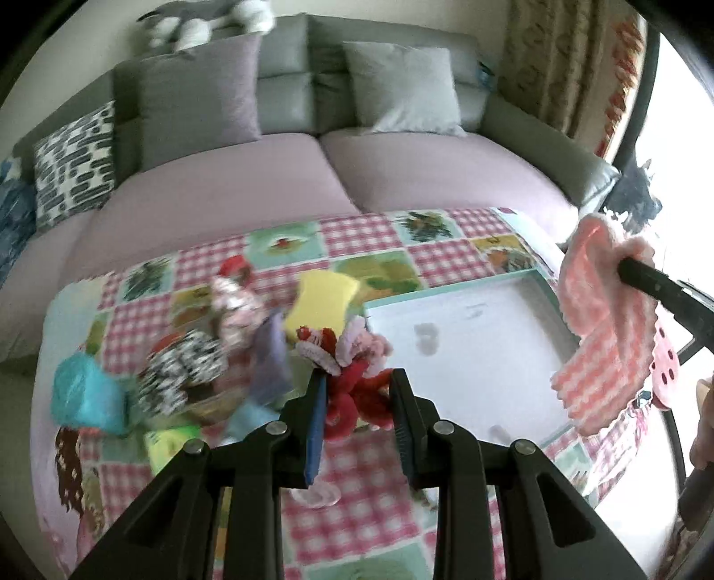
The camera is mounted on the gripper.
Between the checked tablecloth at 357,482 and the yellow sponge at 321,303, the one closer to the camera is the checked tablecloth.
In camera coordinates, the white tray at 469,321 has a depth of 34.0 cm.
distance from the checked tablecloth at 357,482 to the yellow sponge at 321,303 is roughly 19.9 cm
